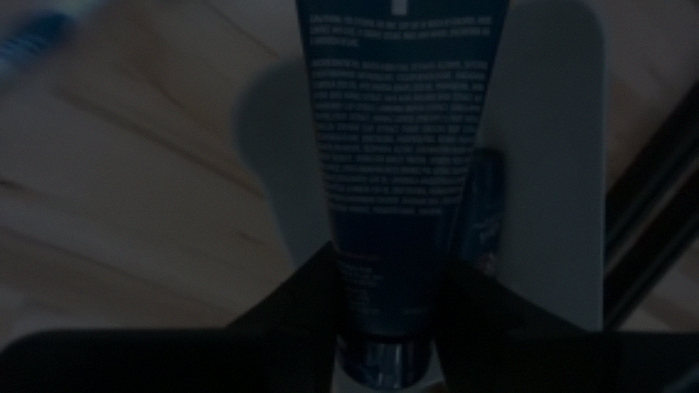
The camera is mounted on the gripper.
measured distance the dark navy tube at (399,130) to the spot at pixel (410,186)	11 millimeters
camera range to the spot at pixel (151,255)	202 millimeters
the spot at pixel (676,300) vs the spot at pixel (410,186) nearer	The spot at pixel (410,186)
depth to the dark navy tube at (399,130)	63 millimeters
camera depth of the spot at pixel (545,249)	176 millimeters
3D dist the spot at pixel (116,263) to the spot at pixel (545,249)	233 millimeters
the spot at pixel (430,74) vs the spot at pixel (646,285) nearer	The spot at pixel (430,74)
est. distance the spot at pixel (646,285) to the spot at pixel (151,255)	356 millimeters
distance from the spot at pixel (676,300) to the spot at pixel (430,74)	375 millimeters
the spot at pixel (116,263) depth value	199 millimeters
